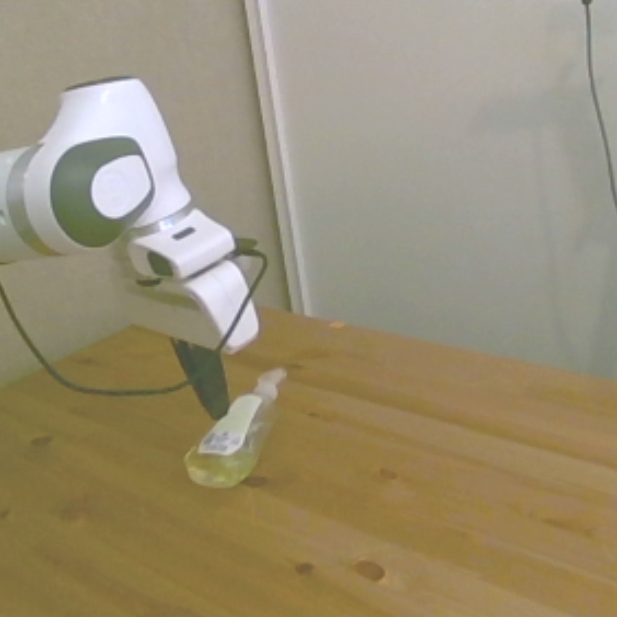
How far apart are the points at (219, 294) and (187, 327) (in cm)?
7.5
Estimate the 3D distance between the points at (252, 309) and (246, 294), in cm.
1.5
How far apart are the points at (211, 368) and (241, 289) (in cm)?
12.0
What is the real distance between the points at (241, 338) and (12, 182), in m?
0.232
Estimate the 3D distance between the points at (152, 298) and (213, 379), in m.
0.099
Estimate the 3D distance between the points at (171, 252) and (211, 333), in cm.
8.4
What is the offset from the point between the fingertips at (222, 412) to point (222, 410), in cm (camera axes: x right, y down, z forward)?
0.1, -0.5, -1.0
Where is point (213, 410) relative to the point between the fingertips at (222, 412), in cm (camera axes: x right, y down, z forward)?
-0.7, -0.6, -1.4
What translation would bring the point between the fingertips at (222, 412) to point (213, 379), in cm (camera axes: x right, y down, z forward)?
-0.5, -3.8, -2.5
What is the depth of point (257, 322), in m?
0.766
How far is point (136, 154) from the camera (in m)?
0.719
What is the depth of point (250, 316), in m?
0.762
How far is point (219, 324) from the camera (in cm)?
74.4
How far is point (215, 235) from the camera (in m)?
0.761
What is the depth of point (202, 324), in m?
0.774
